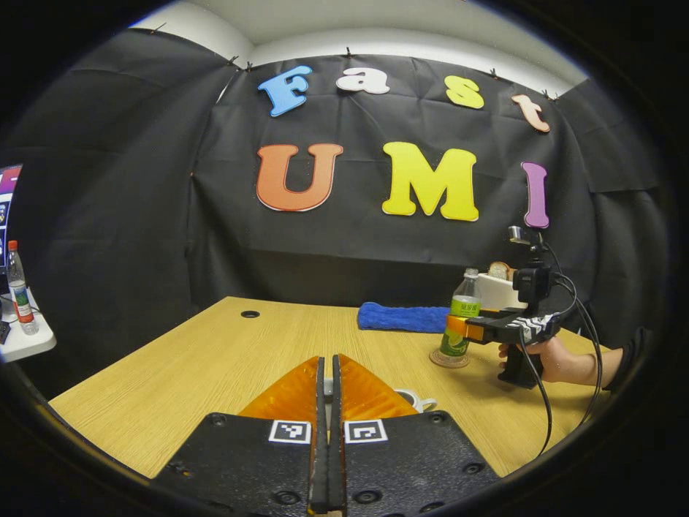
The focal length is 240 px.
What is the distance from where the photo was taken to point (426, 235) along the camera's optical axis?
0.716 metres

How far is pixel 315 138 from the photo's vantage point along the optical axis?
75.0 cm

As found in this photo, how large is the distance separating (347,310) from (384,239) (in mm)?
277

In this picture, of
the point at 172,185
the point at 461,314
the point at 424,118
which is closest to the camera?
the point at 461,314

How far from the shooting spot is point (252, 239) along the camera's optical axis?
0.736 m

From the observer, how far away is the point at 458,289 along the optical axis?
1.277ft

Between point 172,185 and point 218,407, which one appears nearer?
point 218,407

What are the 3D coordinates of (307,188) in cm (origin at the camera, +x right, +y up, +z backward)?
(-12.2, 26.8, -74.3)

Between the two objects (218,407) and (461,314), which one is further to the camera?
(461,314)

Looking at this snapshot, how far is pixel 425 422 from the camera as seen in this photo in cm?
6.3

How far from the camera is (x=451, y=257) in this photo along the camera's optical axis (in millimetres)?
709

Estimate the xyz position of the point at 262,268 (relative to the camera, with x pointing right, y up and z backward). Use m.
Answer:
(-0.272, -0.038, -0.741)

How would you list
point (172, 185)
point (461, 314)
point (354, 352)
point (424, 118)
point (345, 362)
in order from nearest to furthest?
1. point (345, 362)
2. point (461, 314)
3. point (354, 352)
4. point (172, 185)
5. point (424, 118)

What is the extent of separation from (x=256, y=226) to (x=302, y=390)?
725mm

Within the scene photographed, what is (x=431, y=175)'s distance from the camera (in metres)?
0.707

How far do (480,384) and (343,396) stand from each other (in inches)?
14.13

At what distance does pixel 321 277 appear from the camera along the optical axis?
735mm

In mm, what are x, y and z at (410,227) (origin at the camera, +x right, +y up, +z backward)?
(213, 114, -720)

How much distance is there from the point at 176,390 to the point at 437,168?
0.929m

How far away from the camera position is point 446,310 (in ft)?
2.140

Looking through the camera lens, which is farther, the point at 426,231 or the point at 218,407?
the point at 426,231

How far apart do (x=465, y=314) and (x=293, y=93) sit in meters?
1.077

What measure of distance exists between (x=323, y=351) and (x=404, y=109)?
0.948m
